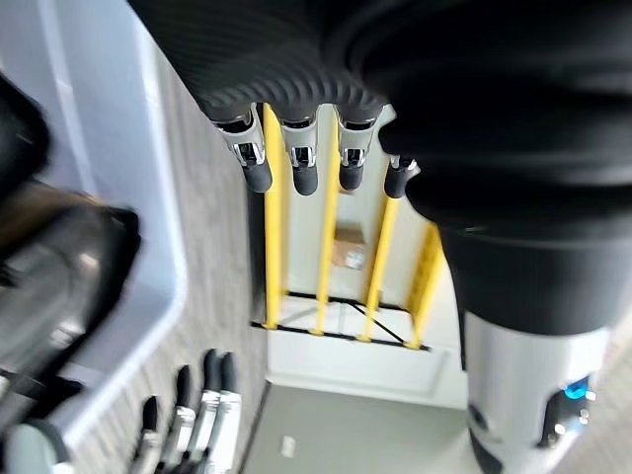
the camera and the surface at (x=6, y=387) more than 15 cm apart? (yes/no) yes
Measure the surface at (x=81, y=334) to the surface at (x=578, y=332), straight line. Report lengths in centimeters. Close to 37.5 cm.
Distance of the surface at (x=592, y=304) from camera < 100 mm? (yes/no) yes
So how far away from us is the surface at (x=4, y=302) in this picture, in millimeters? Looks like 222 mm.
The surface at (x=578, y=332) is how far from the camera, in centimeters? Approximately 6.2 cm.
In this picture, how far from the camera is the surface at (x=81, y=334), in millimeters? About 298 mm from the camera.
